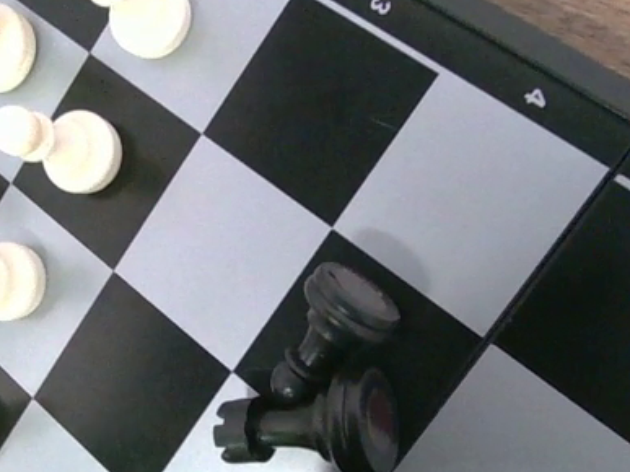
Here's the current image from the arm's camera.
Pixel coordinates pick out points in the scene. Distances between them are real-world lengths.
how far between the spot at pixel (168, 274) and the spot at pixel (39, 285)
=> 0.028m.
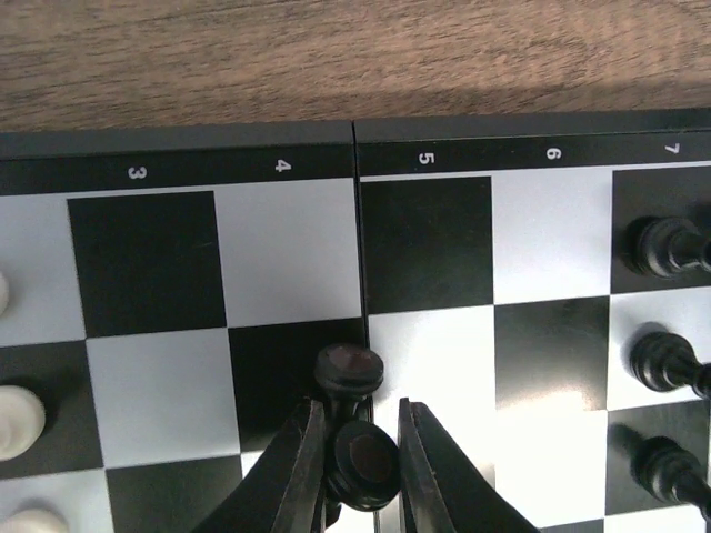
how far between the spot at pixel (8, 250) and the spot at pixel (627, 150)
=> 0.146m.
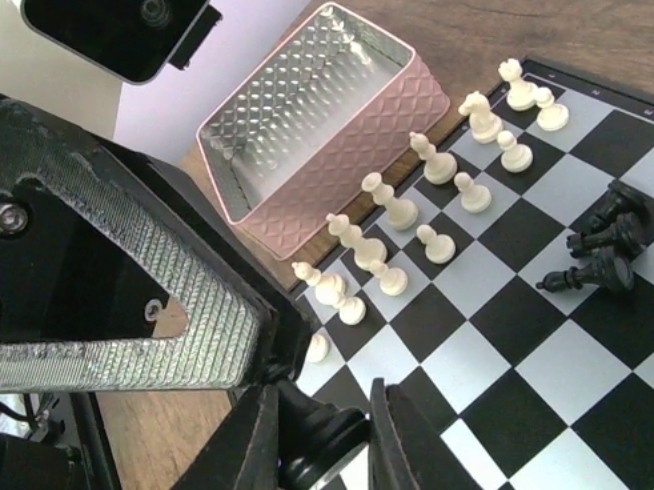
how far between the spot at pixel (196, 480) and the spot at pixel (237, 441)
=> 0.010m.
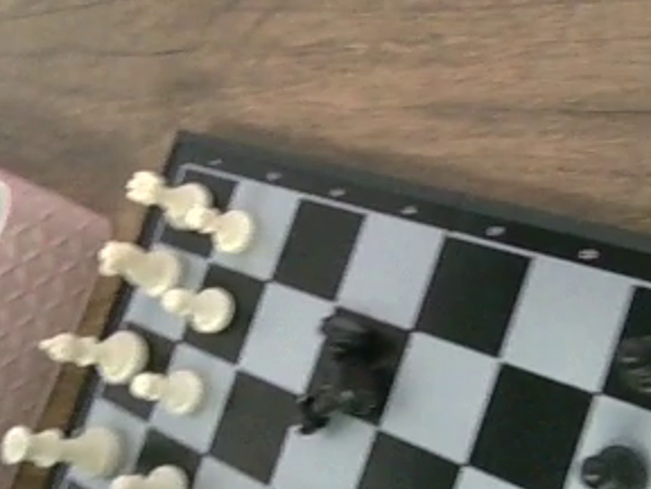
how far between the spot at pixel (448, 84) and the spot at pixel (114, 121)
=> 0.180m.
